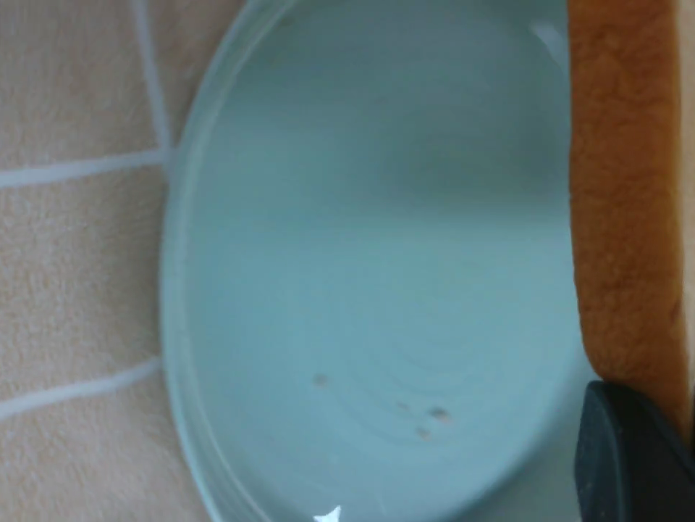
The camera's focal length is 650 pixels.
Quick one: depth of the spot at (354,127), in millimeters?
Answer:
Somewhere near 161 mm.
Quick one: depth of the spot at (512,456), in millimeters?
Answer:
Somewhere near 215 mm.
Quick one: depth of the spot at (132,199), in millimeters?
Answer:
Somewhere near 133 mm.
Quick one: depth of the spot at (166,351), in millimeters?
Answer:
Somewhere near 134 mm.
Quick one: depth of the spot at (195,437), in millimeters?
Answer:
Somewhere near 139 mm.
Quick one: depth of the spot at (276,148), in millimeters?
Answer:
Somewhere near 147 mm.
